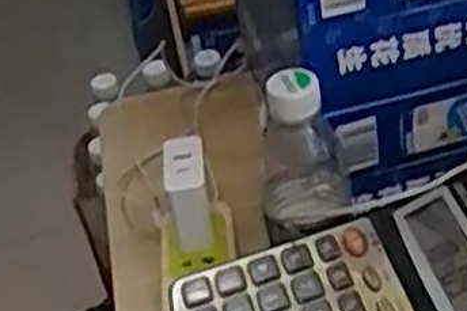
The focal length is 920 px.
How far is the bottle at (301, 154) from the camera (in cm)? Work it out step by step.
Opposite edges: (275, 72), (314, 229)
True size ≈ 10.4 cm
Size in pixels = √((314 − 275)² + (229 − 72)²) = 162 px
Depth = focal length × true size / size in pixels = 920 × 10.4 / 162 = 59.1 cm
